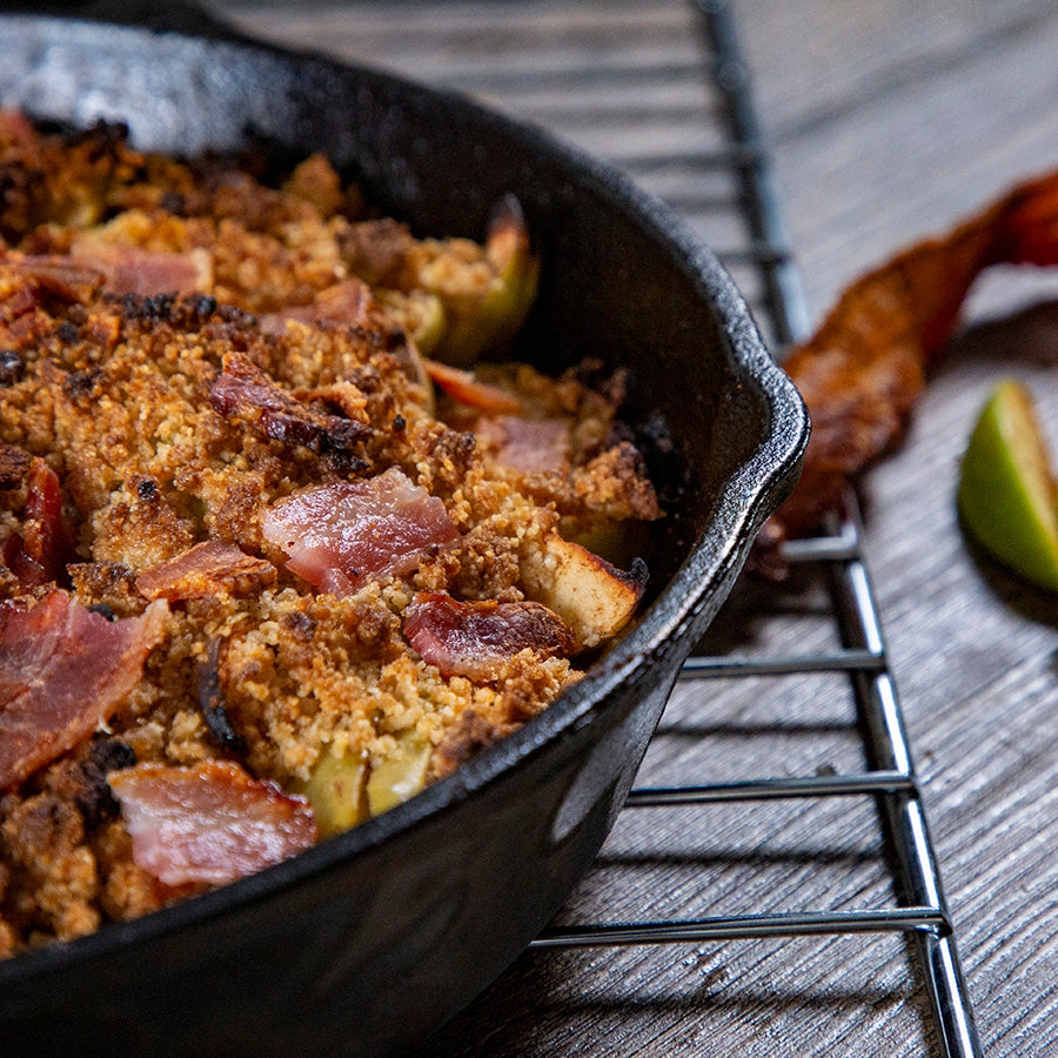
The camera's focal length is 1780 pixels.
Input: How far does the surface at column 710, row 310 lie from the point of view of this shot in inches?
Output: 14.0 inches.
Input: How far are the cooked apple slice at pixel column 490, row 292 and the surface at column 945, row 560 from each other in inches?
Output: 5.5 inches.
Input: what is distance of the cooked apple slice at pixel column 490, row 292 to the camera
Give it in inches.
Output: 15.9 inches.
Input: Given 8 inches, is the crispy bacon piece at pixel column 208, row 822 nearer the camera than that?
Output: No.
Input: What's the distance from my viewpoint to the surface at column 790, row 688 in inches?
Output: 16.5 inches.
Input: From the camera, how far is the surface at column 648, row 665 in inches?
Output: 11.4 inches.
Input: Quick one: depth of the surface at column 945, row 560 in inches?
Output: 17.9 inches.
